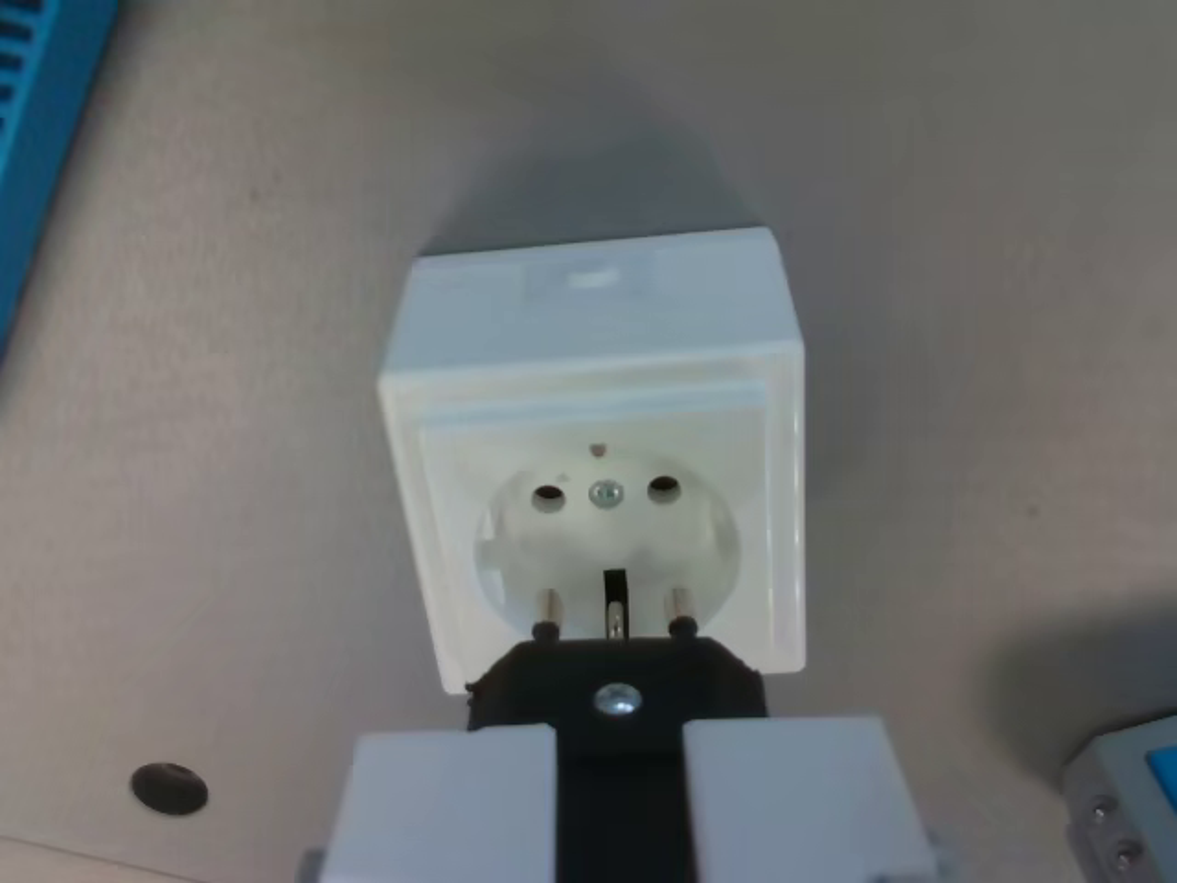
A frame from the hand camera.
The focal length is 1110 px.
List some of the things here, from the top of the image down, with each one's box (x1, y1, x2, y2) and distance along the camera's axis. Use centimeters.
blue plastic crate: [0, 0, 118, 348], 15.1 cm
white power socket: [379, 228, 806, 694], 15.5 cm

